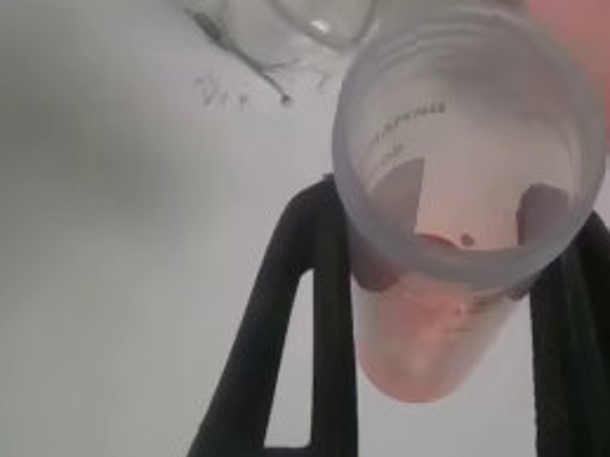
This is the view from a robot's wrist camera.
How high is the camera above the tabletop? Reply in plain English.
The camera is 309 mm above the tabletop.
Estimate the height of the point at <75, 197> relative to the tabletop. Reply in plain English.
Measured up from the tabletop, the point at <75, 197> is at 0 mm.
